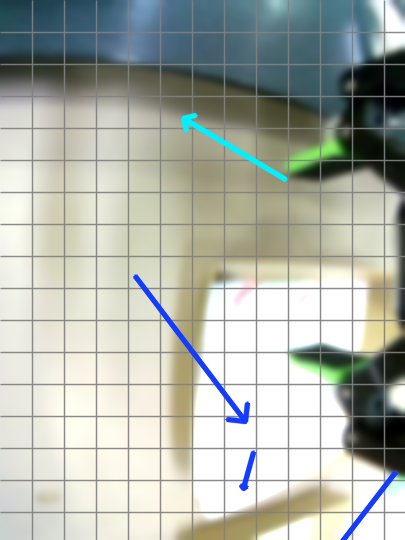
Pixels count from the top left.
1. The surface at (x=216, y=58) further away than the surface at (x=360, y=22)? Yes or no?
No
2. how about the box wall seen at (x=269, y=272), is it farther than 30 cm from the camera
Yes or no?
No
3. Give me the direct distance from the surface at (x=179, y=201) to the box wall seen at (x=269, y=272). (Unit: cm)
5.9
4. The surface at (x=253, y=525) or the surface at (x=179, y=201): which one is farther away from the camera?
surface at (x=253, y=525)
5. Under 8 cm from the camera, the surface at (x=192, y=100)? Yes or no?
No
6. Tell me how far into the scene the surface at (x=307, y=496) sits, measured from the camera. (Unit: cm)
19.5
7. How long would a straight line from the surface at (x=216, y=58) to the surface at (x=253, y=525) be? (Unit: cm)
30.1
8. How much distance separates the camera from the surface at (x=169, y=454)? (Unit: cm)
14.6
